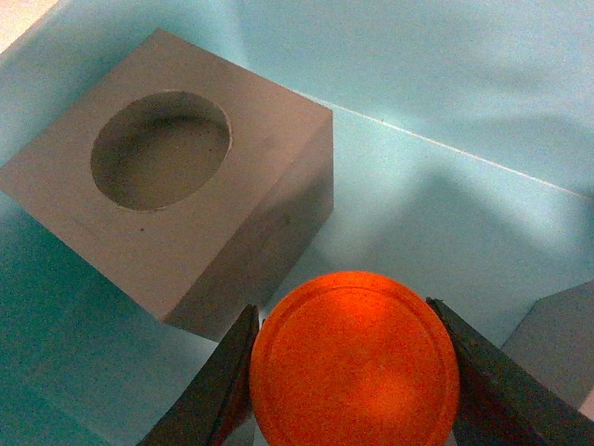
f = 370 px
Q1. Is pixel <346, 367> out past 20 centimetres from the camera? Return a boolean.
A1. false

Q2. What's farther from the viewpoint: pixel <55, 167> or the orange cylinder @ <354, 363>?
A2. pixel <55, 167>

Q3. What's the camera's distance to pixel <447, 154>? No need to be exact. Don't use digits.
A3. twenty-two centimetres

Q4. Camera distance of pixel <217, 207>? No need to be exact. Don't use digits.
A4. twelve centimetres

